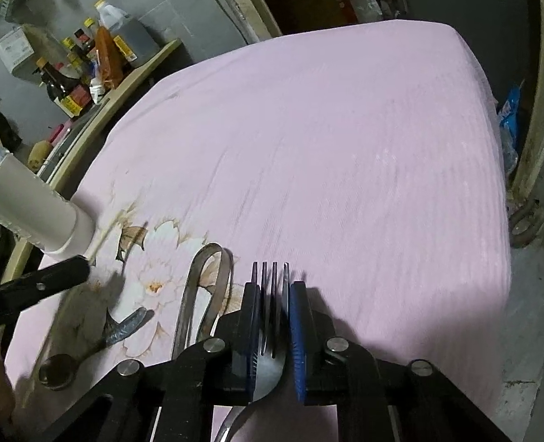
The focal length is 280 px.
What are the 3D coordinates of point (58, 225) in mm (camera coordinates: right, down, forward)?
(-215, 5, 221)

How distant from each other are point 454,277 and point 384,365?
53mm

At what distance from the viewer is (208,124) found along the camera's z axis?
0.24 m

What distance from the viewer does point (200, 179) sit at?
0.659 ft

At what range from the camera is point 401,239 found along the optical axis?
11.7cm

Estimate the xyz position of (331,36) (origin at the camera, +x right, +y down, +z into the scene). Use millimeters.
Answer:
(63, -194, 241)

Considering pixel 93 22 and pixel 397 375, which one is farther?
pixel 93 22

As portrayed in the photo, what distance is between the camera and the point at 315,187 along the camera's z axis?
0.15 m

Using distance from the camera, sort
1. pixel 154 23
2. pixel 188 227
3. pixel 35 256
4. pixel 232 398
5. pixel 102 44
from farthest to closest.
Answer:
pixel 154 23, pixel 102 44, pixel 35 256, pixel 188 227, pixel 232 398

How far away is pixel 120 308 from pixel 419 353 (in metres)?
0.18

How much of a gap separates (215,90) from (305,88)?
11.1cm

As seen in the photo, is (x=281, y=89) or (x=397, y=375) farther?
(x=281, y=89)

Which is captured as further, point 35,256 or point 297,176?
point 35,256

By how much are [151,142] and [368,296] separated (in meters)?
0.26

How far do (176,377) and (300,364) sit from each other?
1.42 inches

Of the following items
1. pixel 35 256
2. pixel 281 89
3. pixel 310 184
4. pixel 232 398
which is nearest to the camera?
pixel 232 398

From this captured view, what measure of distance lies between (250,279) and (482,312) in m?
0.11

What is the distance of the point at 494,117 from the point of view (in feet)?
0.47

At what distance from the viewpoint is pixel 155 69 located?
64.4cm

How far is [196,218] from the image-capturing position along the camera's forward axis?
0.18 meters

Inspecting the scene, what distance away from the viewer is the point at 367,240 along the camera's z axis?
0.406ft

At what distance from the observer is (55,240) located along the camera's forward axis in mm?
223

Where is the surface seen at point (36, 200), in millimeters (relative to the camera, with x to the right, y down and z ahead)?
(-227, -19, 197)
